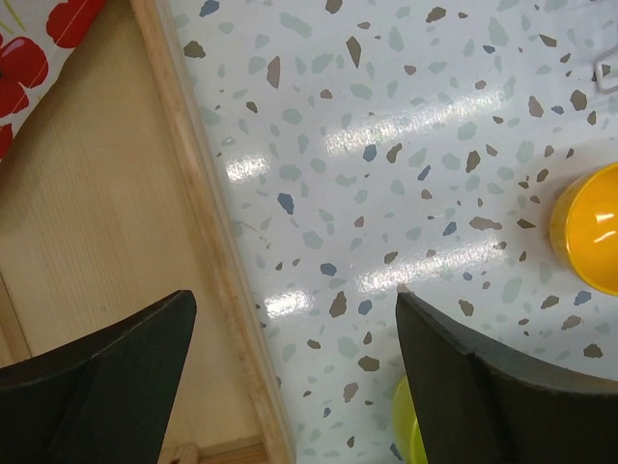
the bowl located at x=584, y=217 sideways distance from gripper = Right 25.2 centimetres
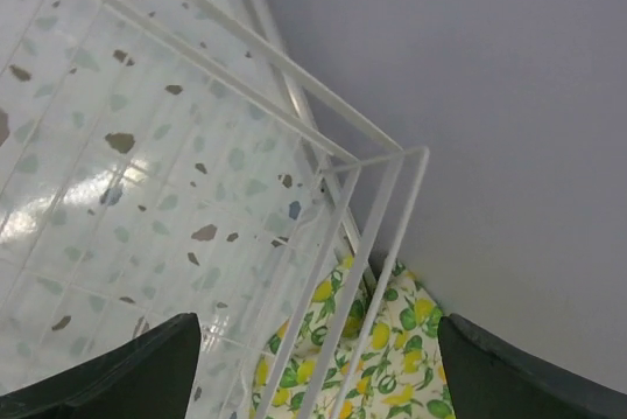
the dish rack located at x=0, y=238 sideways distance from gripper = Left 21.0 centimetres
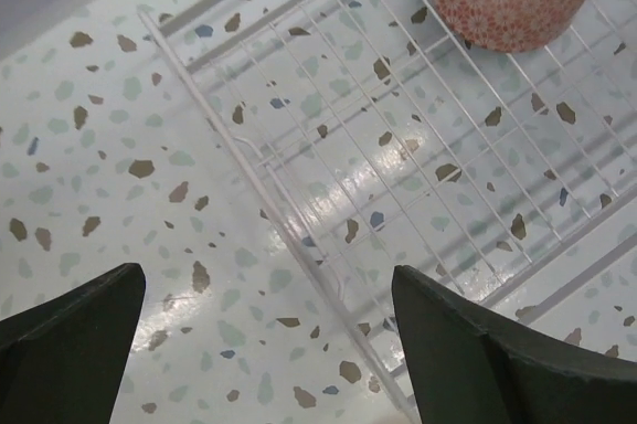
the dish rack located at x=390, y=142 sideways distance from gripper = Right 9.2 centimetres
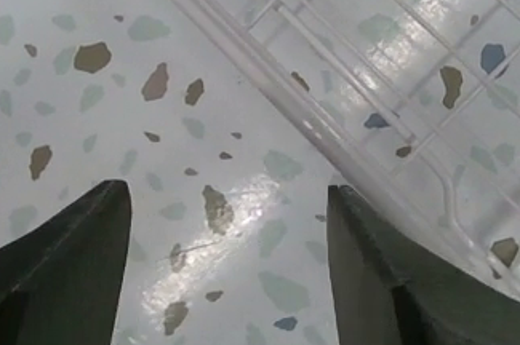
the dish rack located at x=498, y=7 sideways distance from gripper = Right 11.7 centimetres
